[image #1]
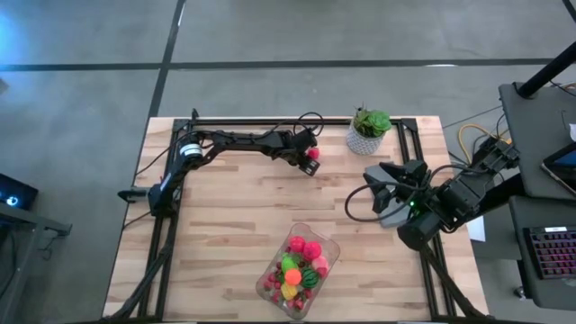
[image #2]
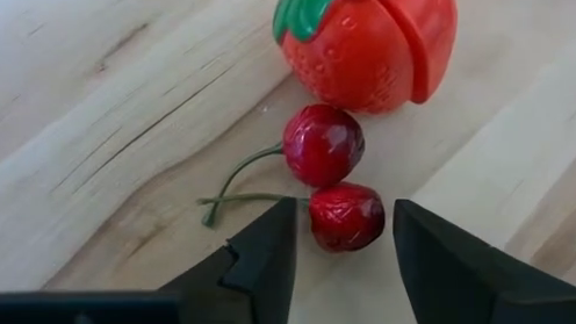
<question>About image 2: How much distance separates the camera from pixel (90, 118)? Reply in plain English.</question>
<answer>The range from the camera to pixel (90, 118) is 11.2 cm.</answer>
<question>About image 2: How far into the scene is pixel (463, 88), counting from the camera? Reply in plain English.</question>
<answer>In camera coordinates, pixel (463, 88) has a depth of 12.3 cm.</answer>
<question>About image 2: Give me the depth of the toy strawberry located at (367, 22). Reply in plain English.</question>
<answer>The z-distance from the camera to the toy strawberry located at (367, 22) is 8.0 cm.</answer>
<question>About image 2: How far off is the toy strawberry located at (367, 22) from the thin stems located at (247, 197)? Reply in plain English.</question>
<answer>The vector from the thin stems located at (247, 197) to the toy strawberry located at (367, 22) has a length of 6.0 cm.</answer>
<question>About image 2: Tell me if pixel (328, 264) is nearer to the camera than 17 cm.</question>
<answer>Yes.</answer>
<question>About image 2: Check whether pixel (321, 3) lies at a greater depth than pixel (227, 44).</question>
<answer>No.</answer>
